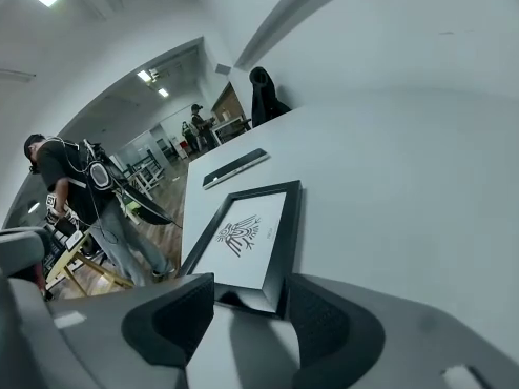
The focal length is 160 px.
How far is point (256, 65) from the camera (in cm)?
165.1
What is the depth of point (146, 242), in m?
1.224
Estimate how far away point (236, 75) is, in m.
2.082
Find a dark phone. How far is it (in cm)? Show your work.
Pixel: (236, 167)
Edges: (203, 183), (266, 152)
Size in the image = sqrt((266 - 203)**2 + (183 - 152)**2) = 70 px
Actual size ~ 15.4 cm
Depth = focal length * actual size / size in the image = 160 * 15.4 / 70 = 35.2 cm
